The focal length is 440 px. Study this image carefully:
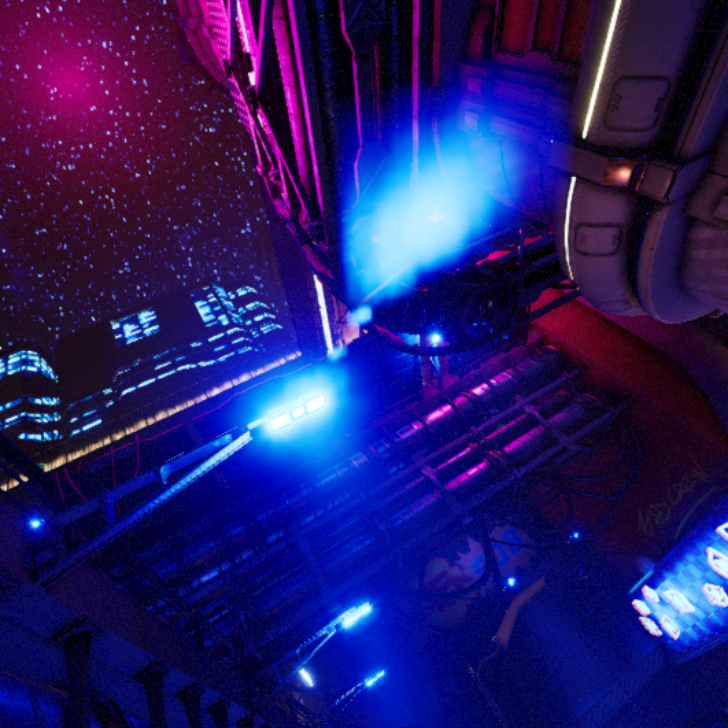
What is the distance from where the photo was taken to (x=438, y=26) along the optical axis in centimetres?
746

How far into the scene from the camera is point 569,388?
1972cm

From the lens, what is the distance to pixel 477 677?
282 inches

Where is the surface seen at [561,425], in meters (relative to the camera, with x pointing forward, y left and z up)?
(17.57, -7.63, -2.35)

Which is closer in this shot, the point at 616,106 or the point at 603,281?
the point at 616,106

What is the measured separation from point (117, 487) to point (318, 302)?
40512 mm

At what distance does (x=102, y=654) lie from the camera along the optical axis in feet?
17.4

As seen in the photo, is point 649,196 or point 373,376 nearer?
point 649,196

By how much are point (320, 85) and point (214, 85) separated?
2461 centimetres

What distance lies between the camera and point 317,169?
755 cm

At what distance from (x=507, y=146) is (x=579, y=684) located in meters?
23.8

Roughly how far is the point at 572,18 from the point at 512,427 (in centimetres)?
1468

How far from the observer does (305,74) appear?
21.2 feet

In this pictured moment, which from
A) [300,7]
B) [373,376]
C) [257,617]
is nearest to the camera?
[300,7]

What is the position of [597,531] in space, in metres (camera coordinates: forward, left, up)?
(23.83, -12.01, -8.58)

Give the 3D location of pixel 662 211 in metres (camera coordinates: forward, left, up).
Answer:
(5.77, -3.89, 2.00)

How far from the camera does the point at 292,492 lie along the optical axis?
16390mm

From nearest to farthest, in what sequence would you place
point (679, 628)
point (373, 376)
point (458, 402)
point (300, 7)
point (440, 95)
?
point (300, 7), point (440, 95), point (373, 376), point (458, 402), point (679, 628)

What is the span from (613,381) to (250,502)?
1516 cm

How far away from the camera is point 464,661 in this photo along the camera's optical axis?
22.5 meters

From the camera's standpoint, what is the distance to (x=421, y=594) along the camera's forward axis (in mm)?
14519

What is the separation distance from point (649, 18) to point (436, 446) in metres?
14.7

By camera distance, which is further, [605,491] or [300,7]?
[605,491]
